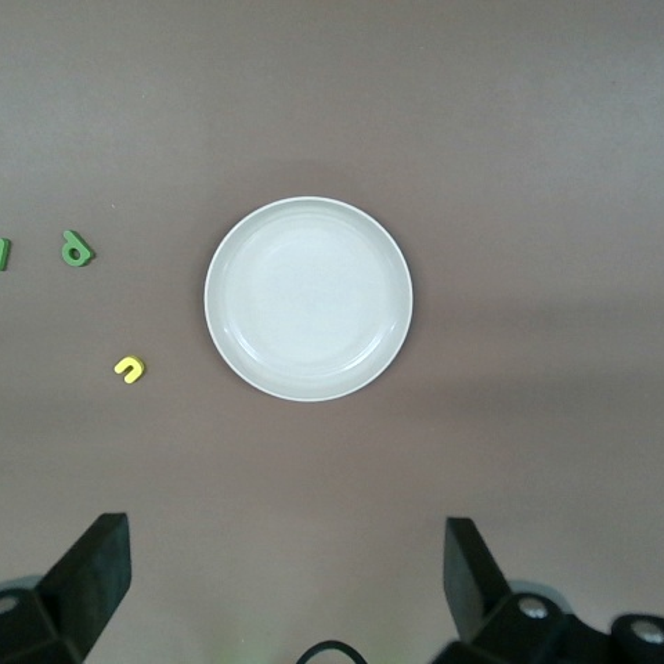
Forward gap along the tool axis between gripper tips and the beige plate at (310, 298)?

Around 37.5 centimetres forward.

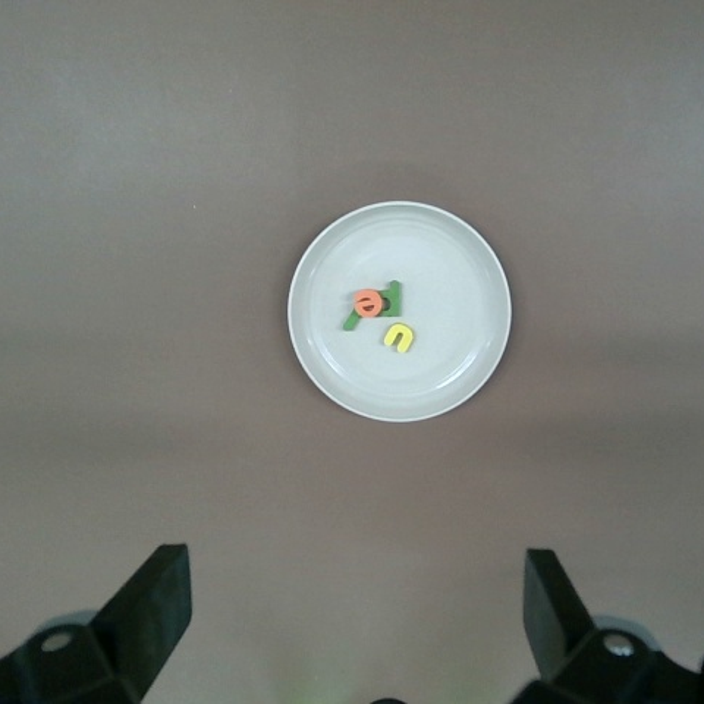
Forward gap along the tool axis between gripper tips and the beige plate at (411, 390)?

Around 37.6 centimetres forward.

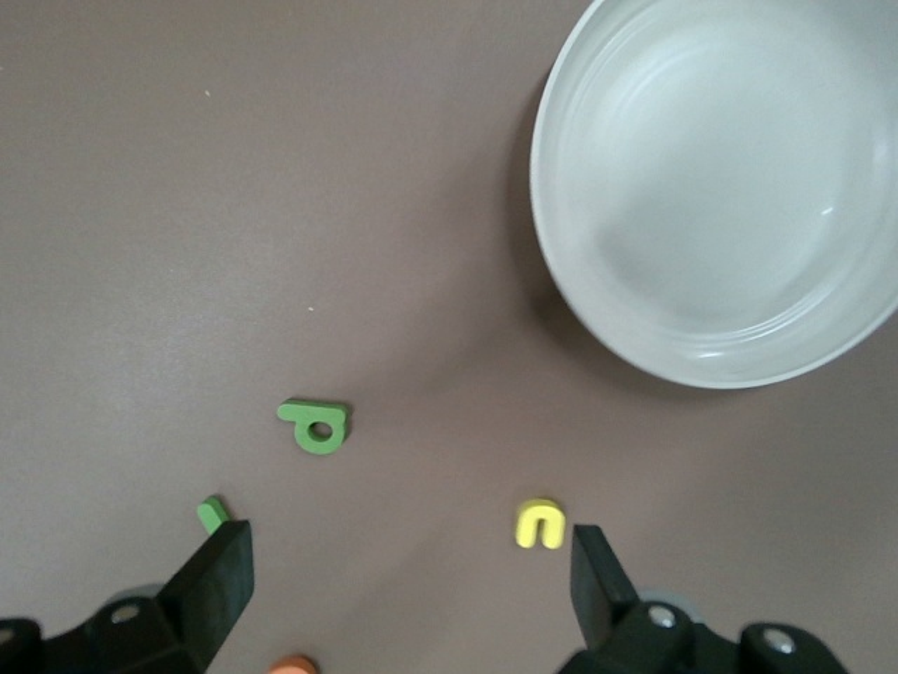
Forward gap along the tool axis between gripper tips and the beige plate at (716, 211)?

Around 10.8 centimetres forward.

